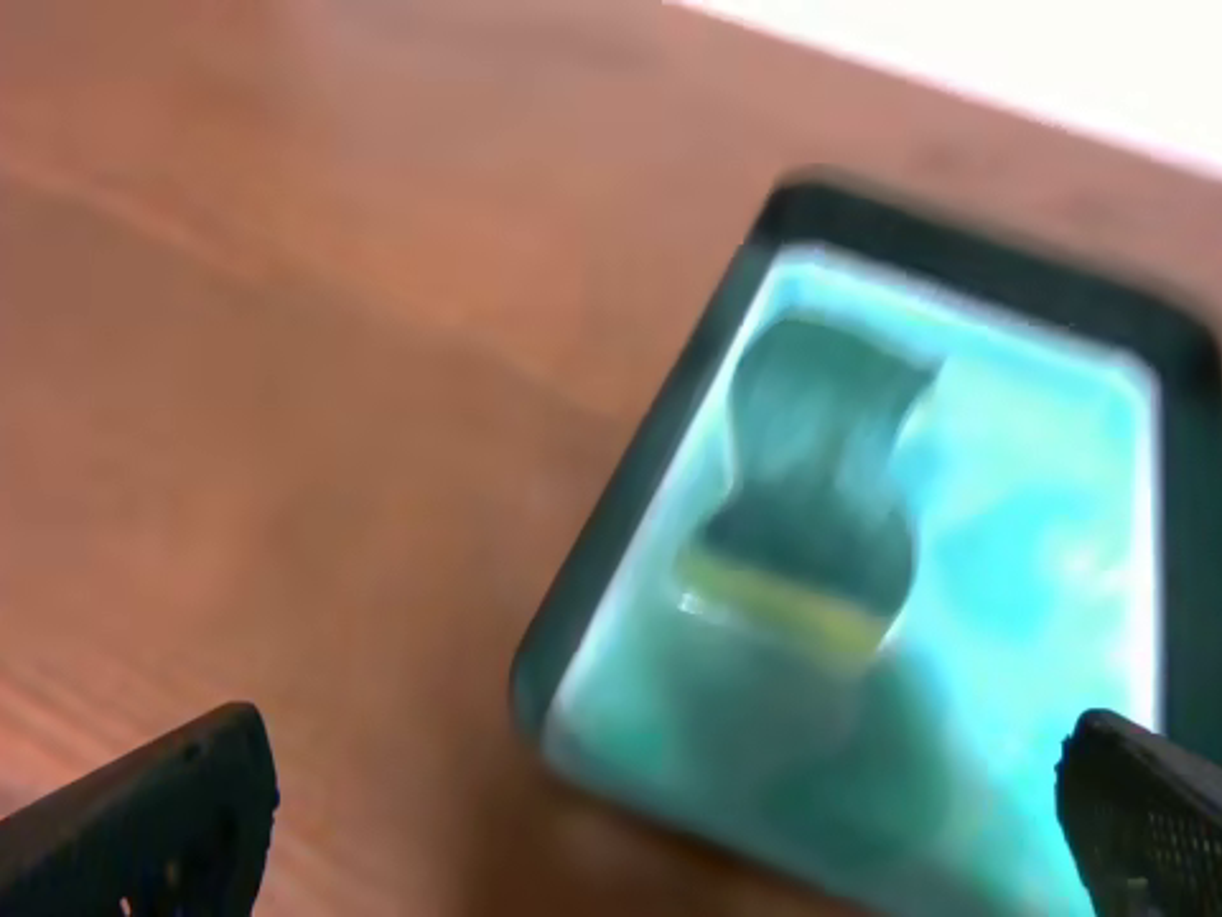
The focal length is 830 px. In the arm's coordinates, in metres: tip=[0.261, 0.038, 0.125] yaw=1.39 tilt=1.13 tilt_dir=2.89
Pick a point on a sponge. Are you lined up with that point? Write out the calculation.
Sponge: at (810, 485)
Going straight down, the gripper lands: below the image
Gap right in the image: about 0.061 m
Gap up in the image: about 0.124 m
Image right, in the arm's axes = (cos(yaw), sin(yaw)) = (cos(1.39), sin(1.39)) = (0.180, 0.984)
Image up, in the arm's axes = (-sin(yaw), cos(yaw)) = (-0.984, 0.180)
Move = gap right * image right + gap up * image up = 0.061 * (0.180, 0.984) + 0.124 * (-0.984, 0.180) = (-0.111, 0.082) m
Target = tip + move = (0.261, 0.038) + (-0.111, 0.082) = (0.150, 0.120) m
Distance to move = sqrt((-0.111)^2 + 0.082^2) = 0.138 m
Lined up (within 0.02 m)? 0.138 >= 0.02, so no
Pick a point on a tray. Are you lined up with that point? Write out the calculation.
Tray: at (609, 551)
Going straight down, the gripper lands: below the image
Gap right in the image: about 0.000 m
Gap up in the image: about 0.106 m
Image right, in the arm's axes = (cos(yaw), sin(yaw)) = (cos(1.39), sin(1.39)) = (0.180, 0.984)
Image up, in the arm's axes = (-sin(yaw), cos(yaw)) = (-0.984, 0.180)
Move = gap right * image right + gap up * image up = 0.000 * (0.180, 0.984) + 0.106 * (-0.984, 0.180) = (-0.104, 0.019) m
Target = tip + move = (0.261, 0.038) + (-0.104, 0.019) = (0.157, 0.057) m
Distance to move = sqrt((-0.104)^2 + 0.019^2) = 0.106 m
Lined up (within 0.02 m)? 0.106 >= 0.02, so no
